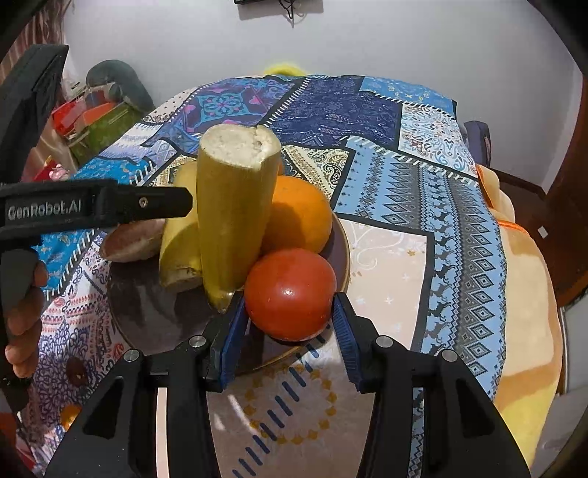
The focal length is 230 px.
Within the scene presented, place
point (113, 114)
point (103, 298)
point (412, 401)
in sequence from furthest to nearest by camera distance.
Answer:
point (113, 114)
point (103, 298)
point (412, 401)

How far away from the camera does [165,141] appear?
28.2 centimetres

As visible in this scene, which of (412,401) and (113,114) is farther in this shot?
(113,114)

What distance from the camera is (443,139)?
9.83 inches

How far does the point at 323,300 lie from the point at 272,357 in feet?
0.14

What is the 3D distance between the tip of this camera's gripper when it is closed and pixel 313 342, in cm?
2.9

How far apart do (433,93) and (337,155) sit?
294mm

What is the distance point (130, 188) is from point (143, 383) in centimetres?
8.4

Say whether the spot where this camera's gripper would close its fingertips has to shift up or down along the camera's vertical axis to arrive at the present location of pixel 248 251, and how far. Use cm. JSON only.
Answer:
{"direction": "up", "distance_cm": 3.3}

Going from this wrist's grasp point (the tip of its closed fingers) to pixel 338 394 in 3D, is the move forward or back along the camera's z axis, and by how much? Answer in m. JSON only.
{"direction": "back", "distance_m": 0.018}

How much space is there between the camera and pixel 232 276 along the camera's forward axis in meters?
0.12

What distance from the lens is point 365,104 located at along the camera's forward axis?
11.99 inches

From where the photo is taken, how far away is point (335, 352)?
12.7cm

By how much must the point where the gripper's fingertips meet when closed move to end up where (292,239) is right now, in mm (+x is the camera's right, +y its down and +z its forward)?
(2, -39, 4)

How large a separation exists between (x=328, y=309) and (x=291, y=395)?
0.199ft

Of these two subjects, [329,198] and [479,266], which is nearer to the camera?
[479,266]

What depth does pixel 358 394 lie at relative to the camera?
4.29 inches

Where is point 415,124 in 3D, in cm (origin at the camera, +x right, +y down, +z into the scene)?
(19.8, -18.4, 27.5)

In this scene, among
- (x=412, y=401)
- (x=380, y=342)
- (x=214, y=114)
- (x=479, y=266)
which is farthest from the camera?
(x=214, y=114)

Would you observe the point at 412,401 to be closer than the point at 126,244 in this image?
Yes

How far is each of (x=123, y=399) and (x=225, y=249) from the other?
0.08 meters

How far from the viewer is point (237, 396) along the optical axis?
111 mm

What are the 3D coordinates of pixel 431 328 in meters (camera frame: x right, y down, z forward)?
(0.097, 0.057, 0.123)

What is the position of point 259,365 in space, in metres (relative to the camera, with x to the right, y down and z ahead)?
(-0.015, 0.064, 0.107)

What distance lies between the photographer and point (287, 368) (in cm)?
12.2

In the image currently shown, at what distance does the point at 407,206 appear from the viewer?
0.19m
